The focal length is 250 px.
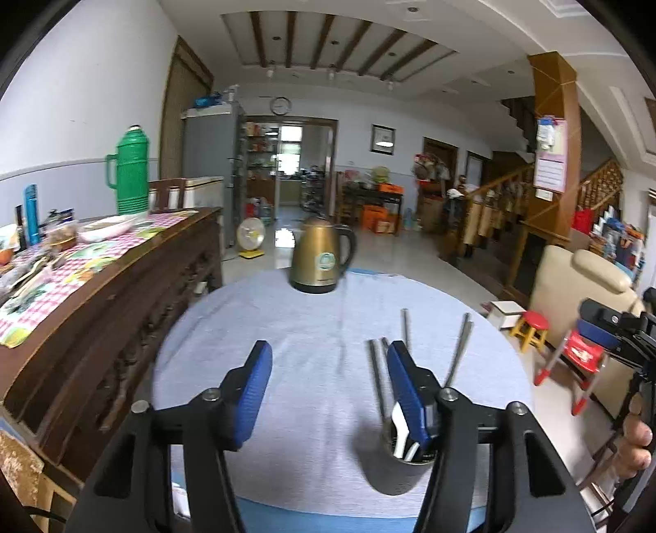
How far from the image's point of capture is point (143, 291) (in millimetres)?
392

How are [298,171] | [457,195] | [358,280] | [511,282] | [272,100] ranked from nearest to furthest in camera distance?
1. [358,280]
2. [511,282]
3. [457,195]
4. [272,100]
5. [298,171]

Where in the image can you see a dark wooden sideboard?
[102, 295]

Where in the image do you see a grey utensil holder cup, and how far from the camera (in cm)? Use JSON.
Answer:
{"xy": [395, 471], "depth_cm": 20.5}

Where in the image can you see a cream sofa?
[581,295]

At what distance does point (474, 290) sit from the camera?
7.856 feet

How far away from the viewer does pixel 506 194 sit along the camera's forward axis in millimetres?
2864

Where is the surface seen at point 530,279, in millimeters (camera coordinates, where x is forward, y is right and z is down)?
(1848, 1959, -11)

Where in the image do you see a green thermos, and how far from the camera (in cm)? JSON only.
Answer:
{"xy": [130, 172], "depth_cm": 56.6}

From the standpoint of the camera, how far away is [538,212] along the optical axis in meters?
1.606

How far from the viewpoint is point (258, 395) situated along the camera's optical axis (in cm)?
8.8

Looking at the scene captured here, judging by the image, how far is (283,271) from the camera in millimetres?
868

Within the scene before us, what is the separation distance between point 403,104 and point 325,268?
504.0 cm

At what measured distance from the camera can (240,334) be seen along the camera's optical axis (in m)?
0.523

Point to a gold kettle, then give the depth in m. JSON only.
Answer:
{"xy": [322, 262], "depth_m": 0.712}

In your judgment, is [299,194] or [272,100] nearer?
[272,100]

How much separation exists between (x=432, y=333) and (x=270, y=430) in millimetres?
449

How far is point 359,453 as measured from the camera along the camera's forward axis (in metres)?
0.293

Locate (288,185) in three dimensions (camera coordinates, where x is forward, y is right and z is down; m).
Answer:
(4.823, -0.794, -1.940)

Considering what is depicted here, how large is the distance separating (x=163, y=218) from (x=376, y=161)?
182.81 inches

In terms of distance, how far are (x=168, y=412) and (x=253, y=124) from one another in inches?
198.29

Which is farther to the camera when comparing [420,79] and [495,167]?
[495,167]
